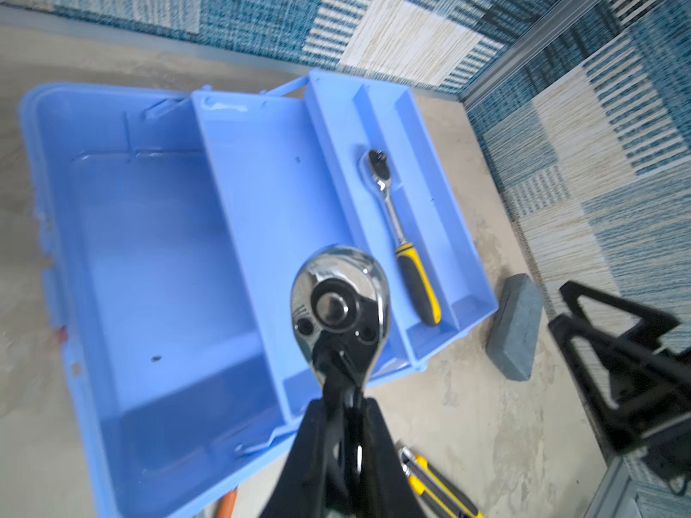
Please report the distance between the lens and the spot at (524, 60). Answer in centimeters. From where the picture was taken, the spot at (524, 60) is about 57 centimeters away.
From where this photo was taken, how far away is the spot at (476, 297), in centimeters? The distance between the lens and the spot at (476, 297) is 29 centimeters.
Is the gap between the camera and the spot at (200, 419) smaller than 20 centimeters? Nope.
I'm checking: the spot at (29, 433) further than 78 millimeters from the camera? Yep.
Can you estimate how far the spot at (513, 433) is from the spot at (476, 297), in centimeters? A straight line from the spot at (476, 297) to the spot at (513, 433) would be 27 centimeters long.
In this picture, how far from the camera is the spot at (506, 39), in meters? The spot at (506, 39) sits 0.54 meters from the camera.
